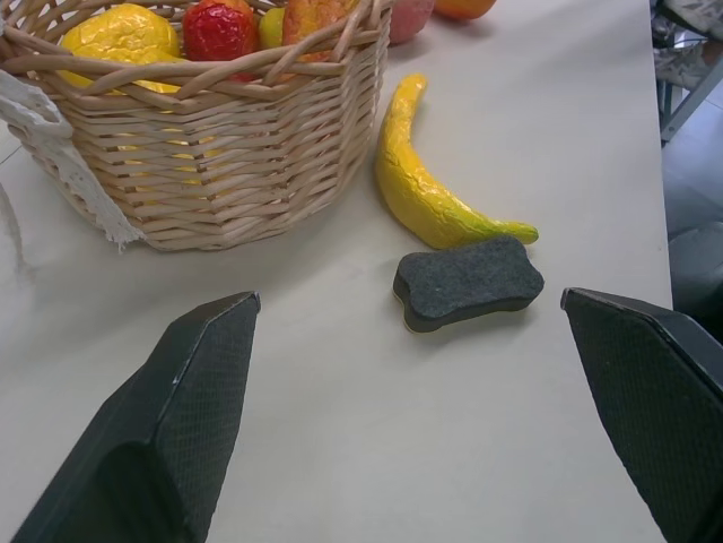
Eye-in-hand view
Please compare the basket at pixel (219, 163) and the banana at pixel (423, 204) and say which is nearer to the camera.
The basket

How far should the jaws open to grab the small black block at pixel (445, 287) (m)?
0.035 m

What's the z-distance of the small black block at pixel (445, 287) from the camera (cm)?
21.0 cm

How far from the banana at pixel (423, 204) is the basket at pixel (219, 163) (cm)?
10.7 cm

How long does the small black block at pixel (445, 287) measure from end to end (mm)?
68 mm

